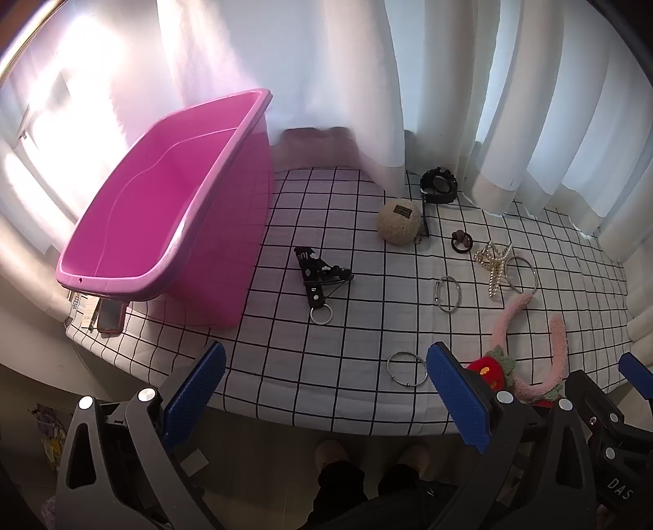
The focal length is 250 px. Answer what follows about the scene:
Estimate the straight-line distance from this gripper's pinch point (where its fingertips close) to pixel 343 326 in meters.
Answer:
0.185

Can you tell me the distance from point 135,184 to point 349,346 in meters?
0.423

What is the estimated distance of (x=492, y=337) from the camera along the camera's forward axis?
272mm

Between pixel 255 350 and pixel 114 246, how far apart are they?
0.272 m

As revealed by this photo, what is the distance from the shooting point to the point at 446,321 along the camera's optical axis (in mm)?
299

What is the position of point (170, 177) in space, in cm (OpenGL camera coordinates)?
(-30.4, 18.4, -39.3)

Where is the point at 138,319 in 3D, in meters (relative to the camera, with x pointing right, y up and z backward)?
(-0.325, -0.081, -0.337)

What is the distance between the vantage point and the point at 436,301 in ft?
1.018

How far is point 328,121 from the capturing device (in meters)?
0.386

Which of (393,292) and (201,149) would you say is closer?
(393,292)

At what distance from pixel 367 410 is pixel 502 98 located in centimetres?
45.3

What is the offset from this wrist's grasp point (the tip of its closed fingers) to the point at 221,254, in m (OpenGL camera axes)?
(-0.111, 0.053, -0.118)

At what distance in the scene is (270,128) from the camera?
15.54 inches

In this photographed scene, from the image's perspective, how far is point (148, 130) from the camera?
0.310 metres

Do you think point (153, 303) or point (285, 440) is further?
point (285, 440)

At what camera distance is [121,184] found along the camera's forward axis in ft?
0.919

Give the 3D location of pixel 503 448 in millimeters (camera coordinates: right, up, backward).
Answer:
(47, -47, -41)

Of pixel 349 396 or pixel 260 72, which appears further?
pixel 260 72

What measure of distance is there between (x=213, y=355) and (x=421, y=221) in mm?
366

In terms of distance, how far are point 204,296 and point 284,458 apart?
949 millimetres

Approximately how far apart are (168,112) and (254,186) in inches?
10.57

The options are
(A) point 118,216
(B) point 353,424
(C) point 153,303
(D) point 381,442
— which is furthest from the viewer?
(D) point 381,442

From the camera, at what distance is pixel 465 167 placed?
0.374m

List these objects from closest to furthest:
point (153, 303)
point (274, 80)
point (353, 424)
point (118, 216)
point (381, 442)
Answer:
1. point (353, 424)
2. point (118, 216)
3. point (274, 80)
4. point (153, 303)
5. point (381, 442)

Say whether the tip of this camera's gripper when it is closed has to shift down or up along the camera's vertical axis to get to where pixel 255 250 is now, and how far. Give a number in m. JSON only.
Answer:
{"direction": "up", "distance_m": 0.067}

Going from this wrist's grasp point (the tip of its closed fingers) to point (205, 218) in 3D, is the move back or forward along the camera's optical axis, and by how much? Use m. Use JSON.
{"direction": "forward", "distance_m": 0.070}

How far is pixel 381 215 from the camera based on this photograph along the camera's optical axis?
35.1 cm
